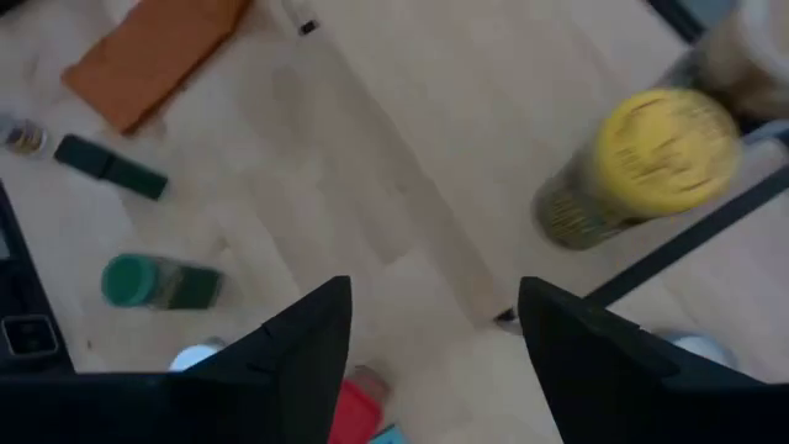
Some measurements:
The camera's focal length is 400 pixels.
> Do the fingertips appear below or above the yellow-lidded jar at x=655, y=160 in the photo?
below
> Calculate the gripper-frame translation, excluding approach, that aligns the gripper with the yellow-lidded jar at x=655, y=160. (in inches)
right 3.4 inches, up 1.0 inches
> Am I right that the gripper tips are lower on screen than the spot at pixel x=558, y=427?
no
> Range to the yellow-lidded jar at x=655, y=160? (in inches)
5.8 inches
